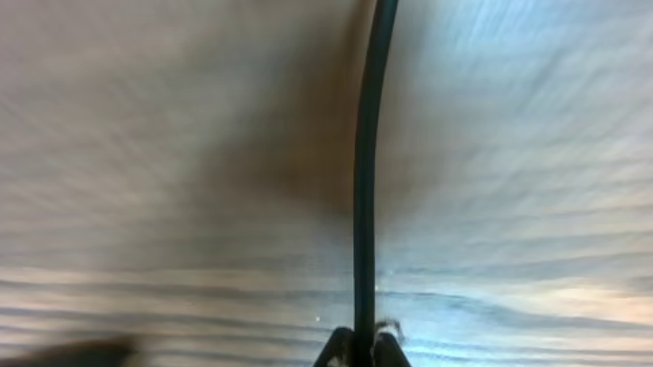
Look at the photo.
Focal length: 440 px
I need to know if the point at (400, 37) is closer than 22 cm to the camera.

Yes

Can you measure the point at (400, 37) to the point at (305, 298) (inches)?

Approximately 3.1 in

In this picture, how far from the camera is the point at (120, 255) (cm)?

Approximately 13.6 cm

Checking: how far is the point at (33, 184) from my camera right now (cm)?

Approximately 13.4 cm

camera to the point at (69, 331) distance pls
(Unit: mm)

Approximately 145 mm

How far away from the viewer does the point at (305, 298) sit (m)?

Approximately 0.132 m

